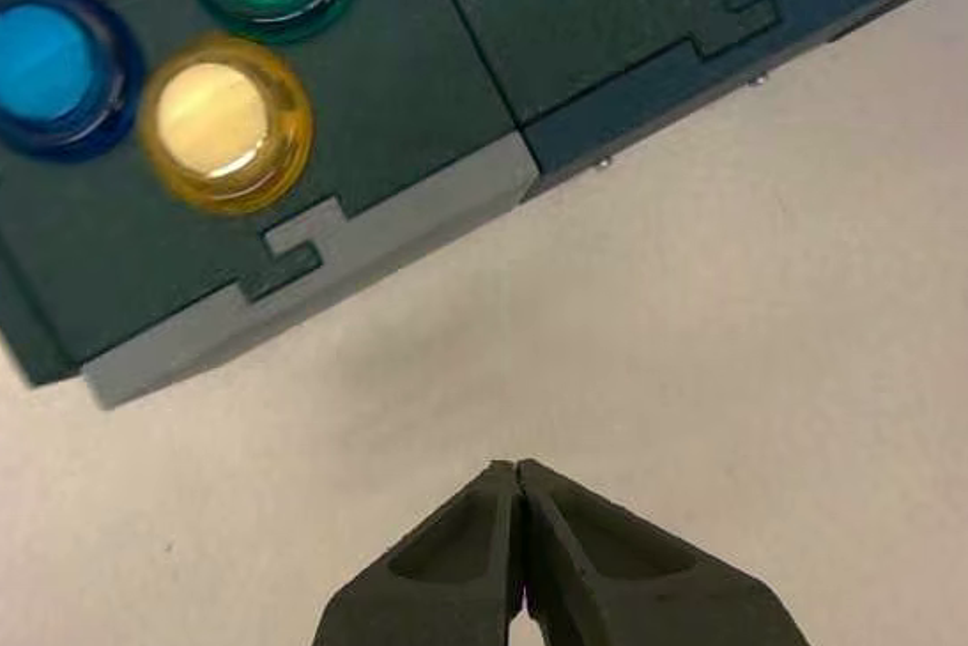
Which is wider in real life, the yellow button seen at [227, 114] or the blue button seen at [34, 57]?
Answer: The yellow button.
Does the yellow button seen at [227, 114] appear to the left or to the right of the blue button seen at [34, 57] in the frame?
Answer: Right.
